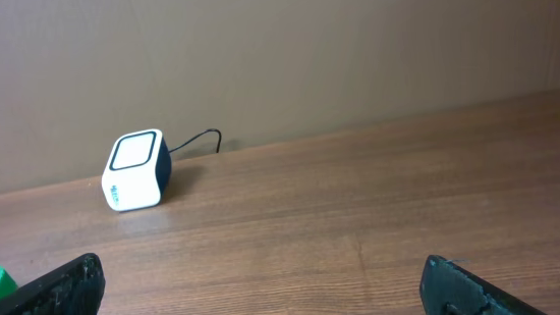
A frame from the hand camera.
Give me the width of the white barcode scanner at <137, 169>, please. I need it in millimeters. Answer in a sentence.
The span of the white barcode scanner at <137, 169> from edge to edge is 109 millimeters.
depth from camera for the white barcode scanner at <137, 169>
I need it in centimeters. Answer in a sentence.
From the lens, the white barcode scanner at <137, 169> is about 50.6 centimeters away.
